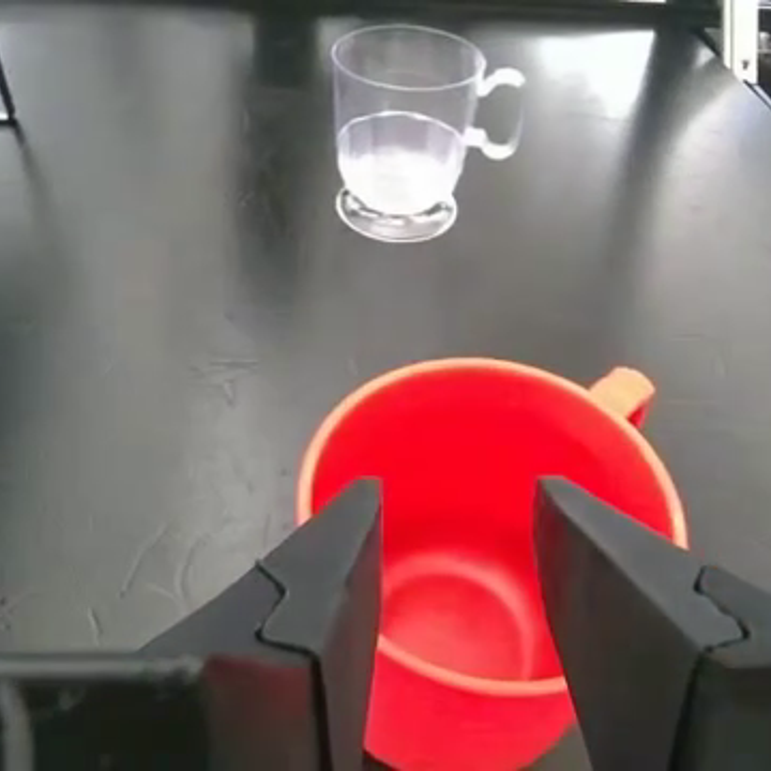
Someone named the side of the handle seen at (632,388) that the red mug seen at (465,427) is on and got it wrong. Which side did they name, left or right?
Right
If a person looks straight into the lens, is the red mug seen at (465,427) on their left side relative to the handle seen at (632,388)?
No
